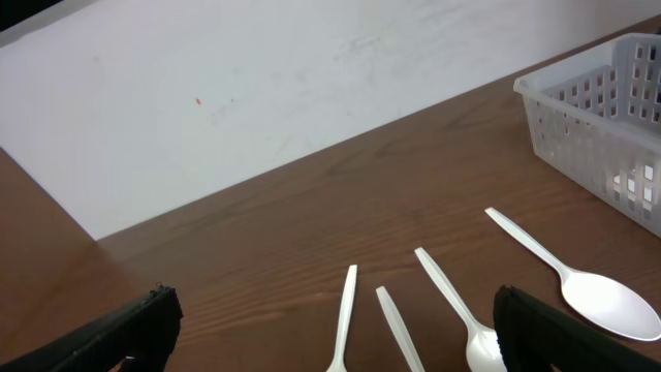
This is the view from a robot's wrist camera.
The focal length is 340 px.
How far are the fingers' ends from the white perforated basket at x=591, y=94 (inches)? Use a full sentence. Measured from the fingertips, the white perforated basket at x=591, y=94 is 16 in away.
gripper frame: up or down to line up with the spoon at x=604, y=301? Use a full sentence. In the gripper's frame, the vertical direction toward the spoon at x=604, y=301 is down.
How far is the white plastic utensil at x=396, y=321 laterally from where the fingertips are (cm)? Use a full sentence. Seen from the wrist camera, the white plastic utensil at x=396, y=321 is offset from the fingertips by 5 cm to the right.
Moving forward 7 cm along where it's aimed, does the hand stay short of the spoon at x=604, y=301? Yes.
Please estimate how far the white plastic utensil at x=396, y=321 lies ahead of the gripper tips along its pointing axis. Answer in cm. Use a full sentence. Along the gripper's pointing direction, the white plastic utensil at x=396, y=321 lies ahead of the fingertips by 13 cm.
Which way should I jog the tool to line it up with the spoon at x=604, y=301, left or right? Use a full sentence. To bring the tool in line with the spoon at x=604, y=301, nudge it right.
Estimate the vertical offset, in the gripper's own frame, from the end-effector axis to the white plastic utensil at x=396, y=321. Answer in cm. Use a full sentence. The gripper's vertical error to the white plastic utensil at x=396, y=321, expressed in its own frame, is 15 cm down.
